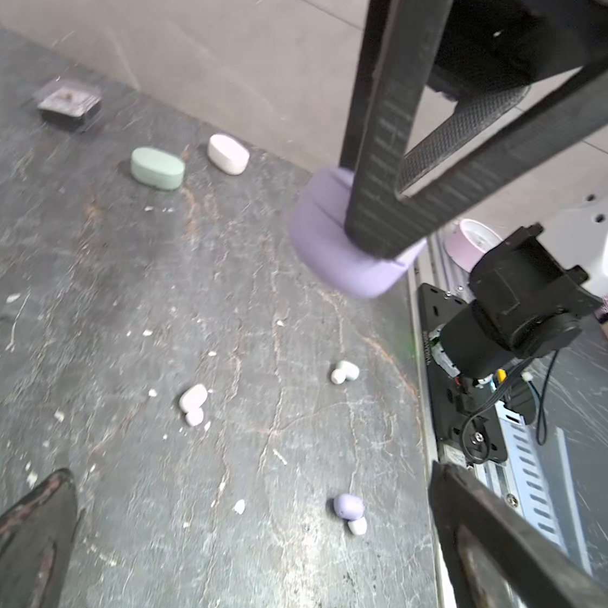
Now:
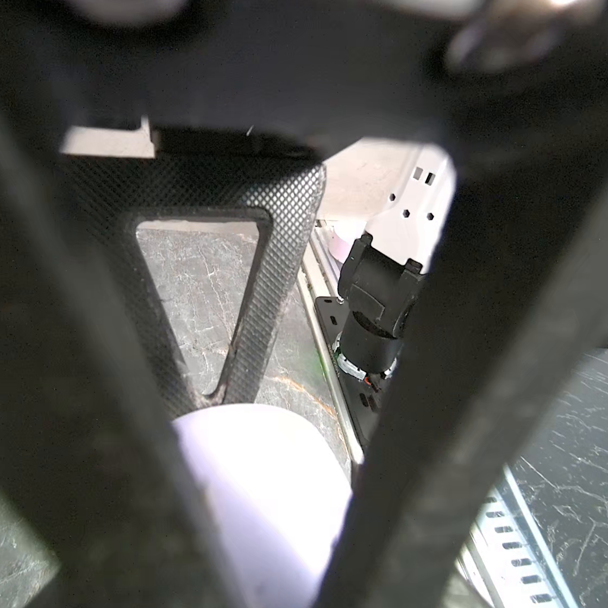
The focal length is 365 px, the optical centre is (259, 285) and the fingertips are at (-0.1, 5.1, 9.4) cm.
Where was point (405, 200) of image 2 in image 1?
[606, 204]
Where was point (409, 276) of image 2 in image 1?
[567, 282]
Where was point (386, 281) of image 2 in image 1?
[531, 282]
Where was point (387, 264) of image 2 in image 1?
[541, 266]
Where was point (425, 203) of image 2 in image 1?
out of view
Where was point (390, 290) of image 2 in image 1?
[532, 293]
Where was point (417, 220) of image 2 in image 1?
out of view
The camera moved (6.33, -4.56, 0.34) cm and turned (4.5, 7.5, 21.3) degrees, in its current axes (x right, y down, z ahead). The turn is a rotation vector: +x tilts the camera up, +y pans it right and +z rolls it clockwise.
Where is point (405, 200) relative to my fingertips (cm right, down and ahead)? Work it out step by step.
Match in image 1: (606, 204)
Lens distortion: small
Corrected for the turn = (606, 204) rotated by (-4.5, -7.5, -21.3) degrees = (479, 142)
Parallax in x = 479 - 405 = 74 px
Pixels from centre = 479 - 259 = 220 px
Depth = (focal length · move right - pixels from centre · move ahead) / parallax = (365 · 6.33 - 220 · 0.34) / 74 = (2310.45 - 74.8) / 74 = 2235.65 / 74 = 30.2 cm
Right of the camera ≈ 12.1 cm
Down from the camera ≈ -6.6 cm
Offset = (right, down, depth) - fingertips = (12.1, -6.6, 30.2) - (-0.1, 5.1, 9.4) = (12.2, -11.7, 20.8) cm
Between the fingers? no
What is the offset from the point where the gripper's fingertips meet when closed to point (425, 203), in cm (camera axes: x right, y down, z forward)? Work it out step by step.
Match in image 1: out of view, so can't triangulate
Depth by eye ≈ 29.2 cm
Right of the camera ≈ 13.2 cm
Down from the camera ≈ -6.1 cm
Offset = (right, down, depth) - fingertips = (13.2, -6.1, 29.2) - (-0.1, 5.1, 9.4) = (13.3, -11.2, 19.8) cm
Between the fingers? no
